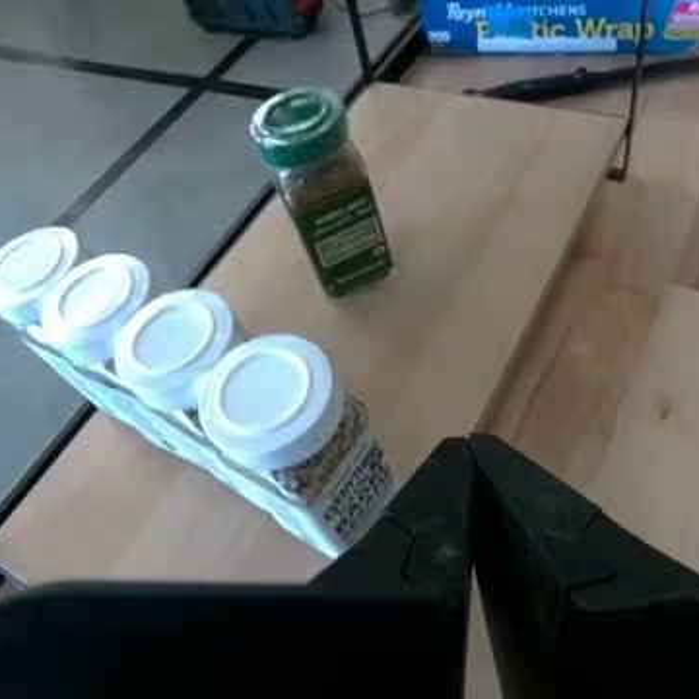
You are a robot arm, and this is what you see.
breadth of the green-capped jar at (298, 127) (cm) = 4.2
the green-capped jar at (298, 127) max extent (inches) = 4.4
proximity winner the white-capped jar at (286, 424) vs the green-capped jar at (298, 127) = white-capped jar
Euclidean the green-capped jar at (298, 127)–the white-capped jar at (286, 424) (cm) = 15.0
